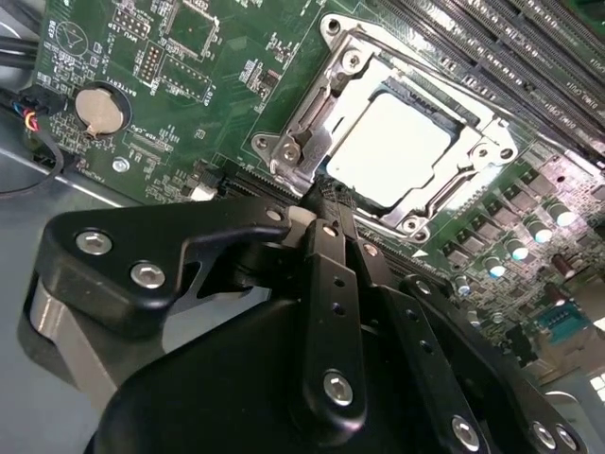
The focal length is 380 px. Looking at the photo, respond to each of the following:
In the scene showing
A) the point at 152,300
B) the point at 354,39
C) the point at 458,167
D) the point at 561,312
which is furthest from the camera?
the point at 561,312

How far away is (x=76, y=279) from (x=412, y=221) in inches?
5.94

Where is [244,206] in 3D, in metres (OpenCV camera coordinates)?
(-0.016, -0.005, 0.107)

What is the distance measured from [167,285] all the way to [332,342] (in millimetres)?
33

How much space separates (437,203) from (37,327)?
0.525ft

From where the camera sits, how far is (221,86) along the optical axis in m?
0.155

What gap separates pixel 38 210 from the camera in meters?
0.161

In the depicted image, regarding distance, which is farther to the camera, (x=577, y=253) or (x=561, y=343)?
(x=561, y=343)

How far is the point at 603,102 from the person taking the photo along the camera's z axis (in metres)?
0.149

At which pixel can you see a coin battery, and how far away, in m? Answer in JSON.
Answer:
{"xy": [101, 110], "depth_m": 0.157}

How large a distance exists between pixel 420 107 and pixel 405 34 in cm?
2.9

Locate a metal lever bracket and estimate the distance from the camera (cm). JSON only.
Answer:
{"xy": [286, 152], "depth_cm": 16.6}

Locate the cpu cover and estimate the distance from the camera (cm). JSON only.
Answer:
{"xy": [476, 162], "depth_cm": 16.4}

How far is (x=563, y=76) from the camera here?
5.71 inches

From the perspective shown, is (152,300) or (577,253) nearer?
(152,300)

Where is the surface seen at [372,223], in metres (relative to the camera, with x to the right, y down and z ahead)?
(0.036, -0.001, 0.188)

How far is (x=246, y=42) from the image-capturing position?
0.475 ft

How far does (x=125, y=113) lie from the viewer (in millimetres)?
160

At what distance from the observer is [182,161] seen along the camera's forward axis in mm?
176

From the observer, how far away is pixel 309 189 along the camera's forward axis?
0.160 metres
